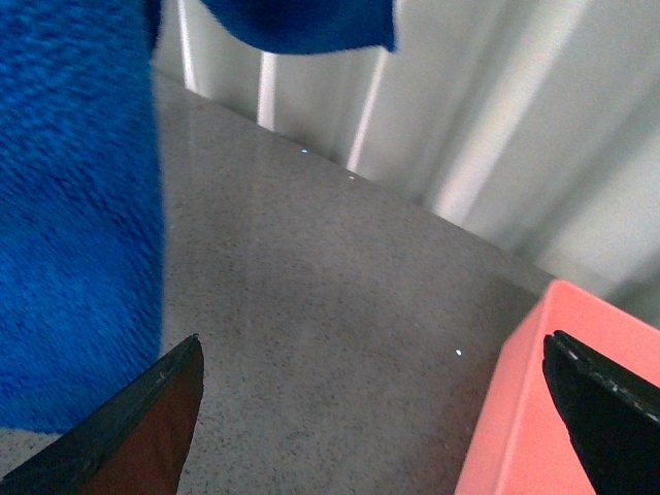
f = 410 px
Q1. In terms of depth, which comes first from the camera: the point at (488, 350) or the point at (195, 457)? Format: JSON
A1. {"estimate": "point at (195, 457)"}

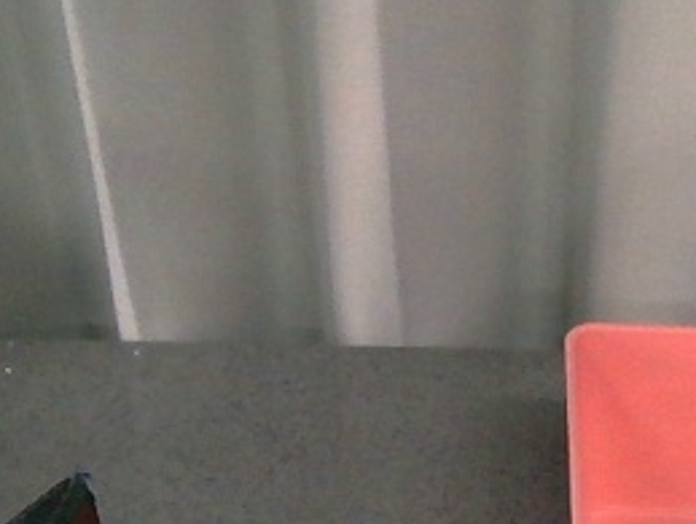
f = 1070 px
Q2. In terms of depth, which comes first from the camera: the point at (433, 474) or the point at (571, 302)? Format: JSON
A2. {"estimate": "point at (433, 474)"}

